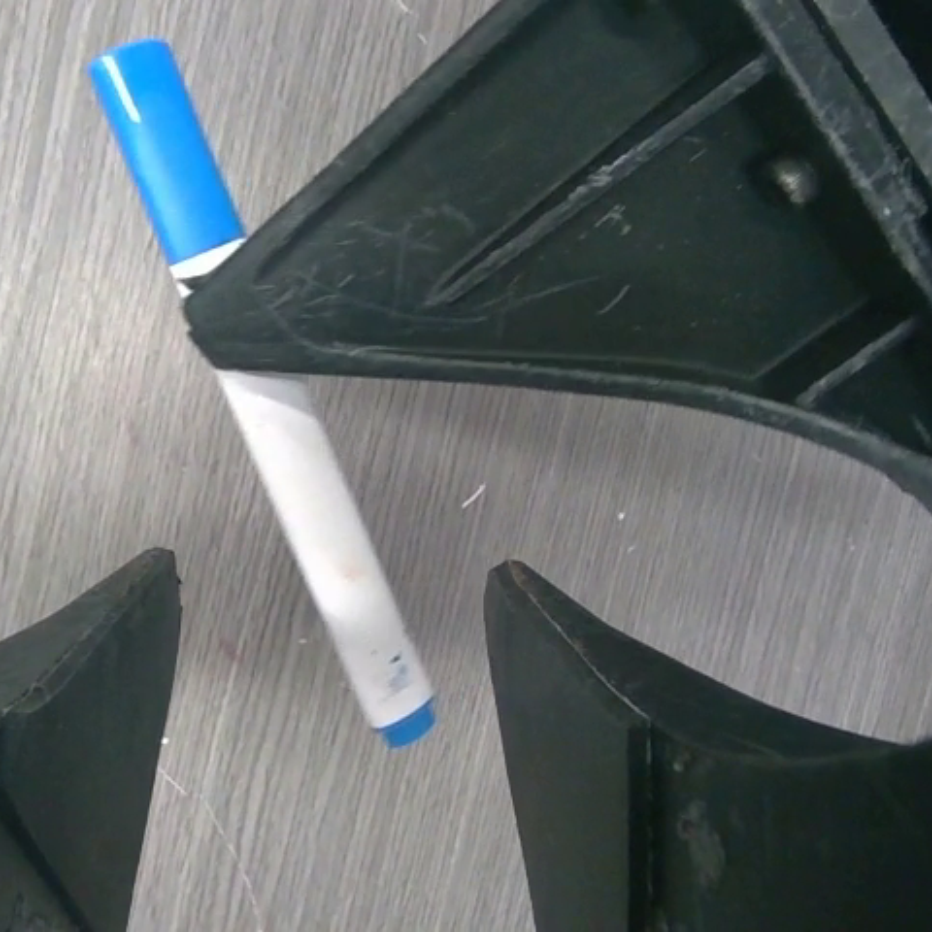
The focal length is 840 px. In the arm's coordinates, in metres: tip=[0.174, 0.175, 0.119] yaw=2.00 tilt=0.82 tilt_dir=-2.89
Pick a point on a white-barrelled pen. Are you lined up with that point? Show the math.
White-barrelled pen: pixel (309, 486)
Where the gripper would land if lowered straight down: (328, 577)
Error right in the image ≈ -0.005 m
Error up in the image ≈ 0.016 m
Image right, in the arm's axes = (cos(yaw), sin(yaw)) = (cos(2.00), sin(2.00)) = (-0.416, 0.909)
Image up, in the arm's axes = (-sin(yaw), cos(yaw)) = (-0.909, -0.416)
Move = error right × image right + error up × image up = -0.005 × (-0.416, 0.909) + 0.016 × (-0.909, -0.416) = (-0.012, -0.011) m
New position = tip + move = (0.174, 0.175) + (-0.012, -0.011) = (0.162, 0.164) m
Distance to move = √((-0.012)² + (-0.011)²) = 0.016 m
Lined up (within 0.02 m)? 0.016 < 0.02, so yes
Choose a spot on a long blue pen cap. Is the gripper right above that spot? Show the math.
Long blue pen cap: pixel (158, 146)
Where the gripper would land if lowered straight down: (328, 577)
Error right in the image ≈ -0.027 m
Error up in the image ≈ 0.068 m
Image right, in the arm's axes = (cos(yaw), sin(yaw)) = (cos(2.00), sin(2.00)) = (-0.416, 0.909)
Image up, in the arm's axes = (-sin(yaw), cos(yaw)) = (-0.909, -0.416)
Move = error right × image right + error up × image up = -0.027 × (-0.416, 0.909) + 0.068 × (-0.909, -0.416) = (-0.051, -0.053) m
New position = tip + move = (0.174, 0.175) + (-0.051, -0.053) = (0.123, 0.122) m
Distance to move = √((-0.051)² + (-0.053)²) = 0.074 m
Lined up (within 0.02 m)? 0.074 ≥ 0.02, so no
